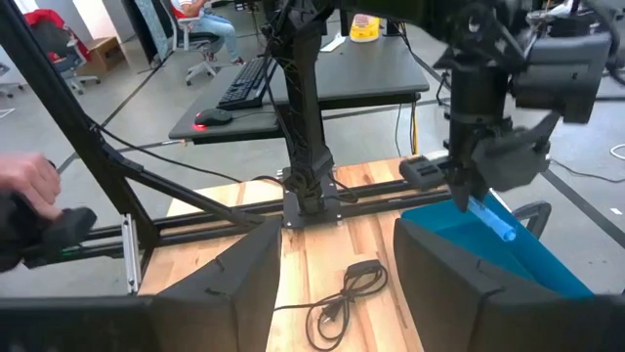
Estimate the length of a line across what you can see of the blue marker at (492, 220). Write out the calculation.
Real size ~ 7.3 cm
Endpoints: (469, 200), (514, 239)
Apparent size = sqrt((514 - 469)**2 + (239 - 200)**2) = 60 px
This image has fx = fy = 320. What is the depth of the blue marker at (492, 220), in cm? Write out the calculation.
Depth = focal length * real size / apparent size = 320 * 7.3 / 60 = 38.9 cm
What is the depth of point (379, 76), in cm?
92.3
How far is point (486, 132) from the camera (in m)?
0.36
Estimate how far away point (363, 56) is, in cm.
107.5
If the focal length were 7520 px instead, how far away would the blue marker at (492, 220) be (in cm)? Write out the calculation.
Depth = focal length * real size / apparent size = 7520 * 7.3 / 60 = 914.9 cm
